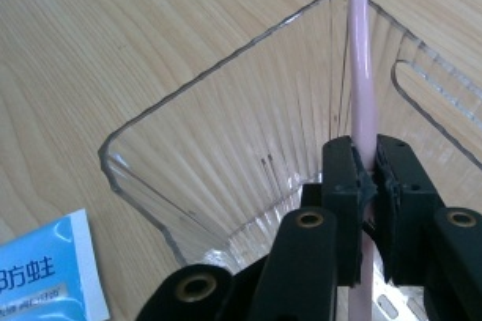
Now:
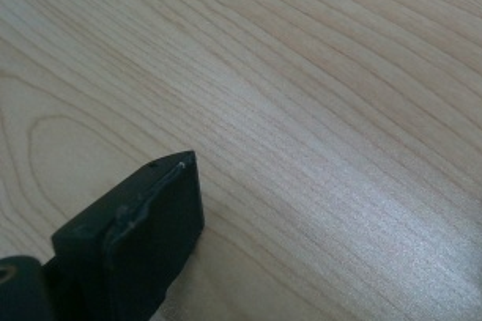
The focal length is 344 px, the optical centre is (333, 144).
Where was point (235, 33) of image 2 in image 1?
out of view
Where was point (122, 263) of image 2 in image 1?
on the gripper
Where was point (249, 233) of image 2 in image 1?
out of view
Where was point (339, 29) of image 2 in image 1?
out of view
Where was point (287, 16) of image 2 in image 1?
out of view
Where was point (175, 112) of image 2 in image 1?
out of view
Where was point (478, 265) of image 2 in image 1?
out of view
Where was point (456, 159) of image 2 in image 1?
out of view
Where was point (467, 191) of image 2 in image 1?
out of view
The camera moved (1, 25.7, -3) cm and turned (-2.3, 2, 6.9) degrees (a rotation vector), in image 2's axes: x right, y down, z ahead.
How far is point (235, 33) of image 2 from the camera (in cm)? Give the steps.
Match in image 1: out of view, so can't triangulate
Estimated depth ~ 13.1 cm
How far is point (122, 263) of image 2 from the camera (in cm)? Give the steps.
Match in image 1: it moves with the camera, so can't triangulate
Estimated depth ~ 5.7 cm
